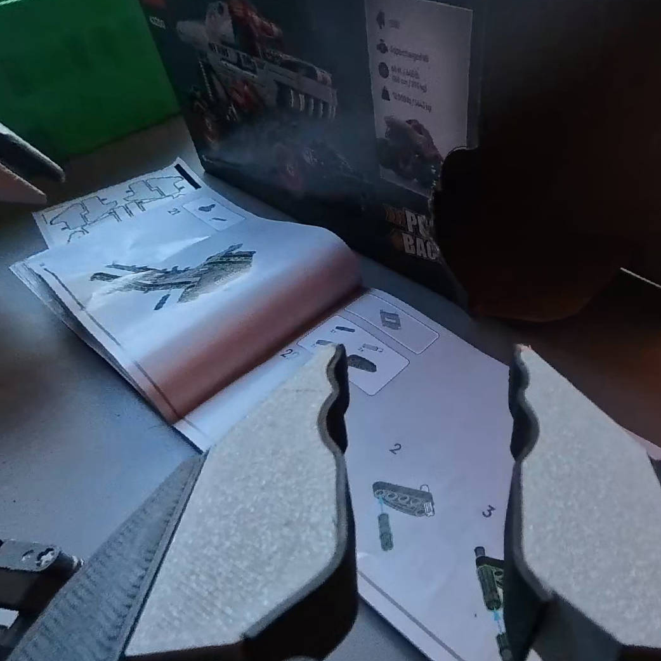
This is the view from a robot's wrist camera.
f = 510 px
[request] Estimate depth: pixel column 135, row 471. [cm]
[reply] 23.8 cm.
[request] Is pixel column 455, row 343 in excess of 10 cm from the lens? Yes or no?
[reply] Yes.
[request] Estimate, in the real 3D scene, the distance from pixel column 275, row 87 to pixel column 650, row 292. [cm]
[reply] 23.3 cm.
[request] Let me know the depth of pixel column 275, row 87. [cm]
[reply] 30.4 cm.
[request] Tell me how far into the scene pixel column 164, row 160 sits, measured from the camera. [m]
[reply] 0.462 m.
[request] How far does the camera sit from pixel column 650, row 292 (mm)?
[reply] 263 mm.
